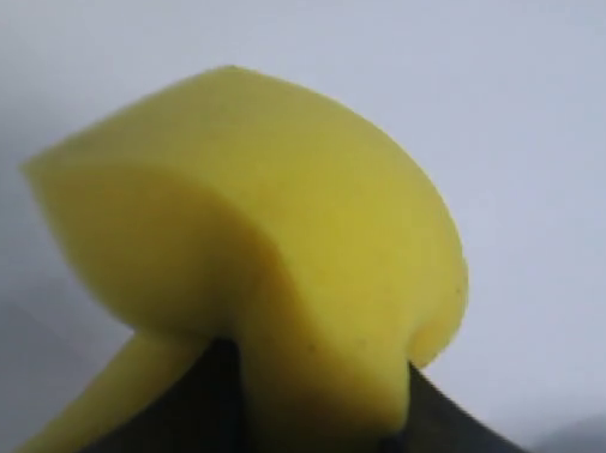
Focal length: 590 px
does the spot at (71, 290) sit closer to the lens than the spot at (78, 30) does yep
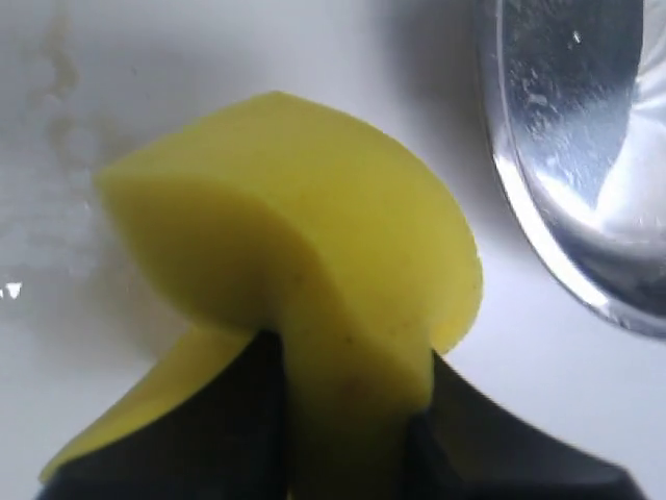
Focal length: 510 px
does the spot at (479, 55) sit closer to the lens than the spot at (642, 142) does yep
